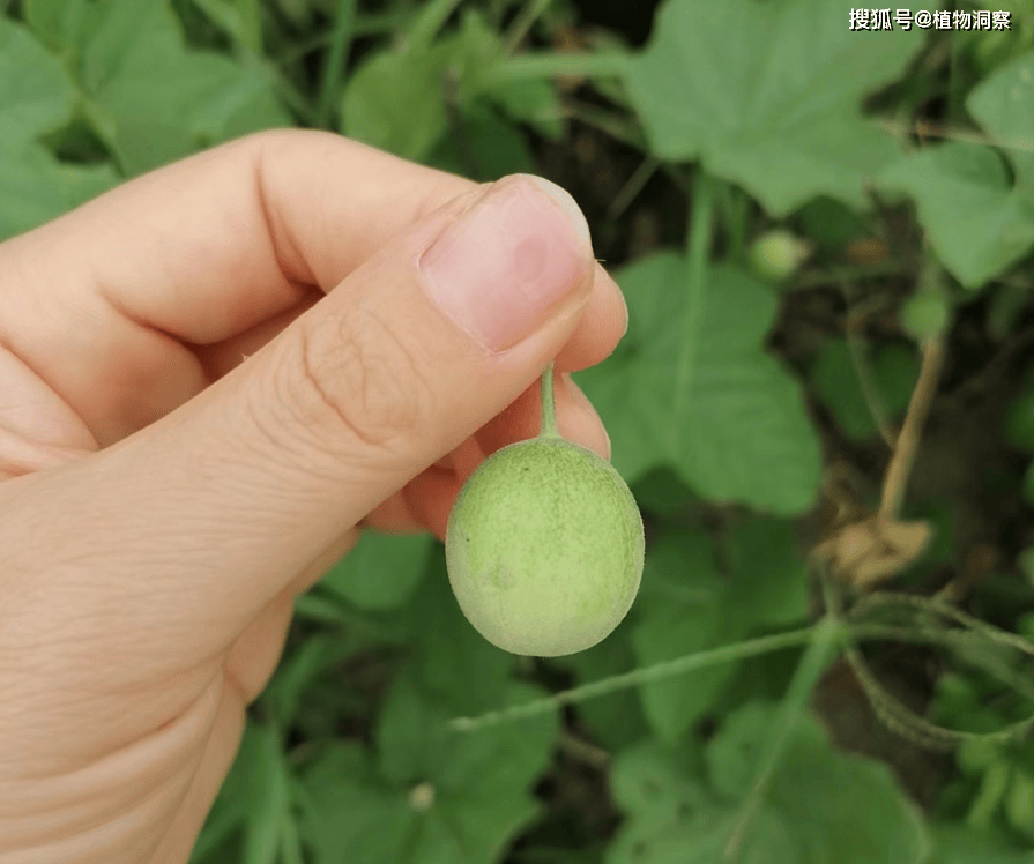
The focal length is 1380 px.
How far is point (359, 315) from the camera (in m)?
0.133
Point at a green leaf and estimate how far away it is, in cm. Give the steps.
Pixel: (720, 397)
Edges: (627, 268), (787, 513)
Span in pixels = √((787 - 627)² + (513 - 268)²) = 293 px
Physical span ≈ 4.3 cm
Distance = focal length × physical span / span in pixels = 1380 × 4.3 / 293 = 20.3 cm
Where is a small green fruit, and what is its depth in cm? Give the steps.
Pixel: (544, 548)
Edges: (542, 656), (547, 434)
Span in pixels = √((547 - 542)² + (656 - 434)²) = 222 px
Physical span ≈ 2.1 cm
Distance = focal length × physical span / span in pixels = 1380 × 2.1 / 222 = 13.1 cm
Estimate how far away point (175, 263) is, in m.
0.173
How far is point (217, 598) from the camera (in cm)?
13.8
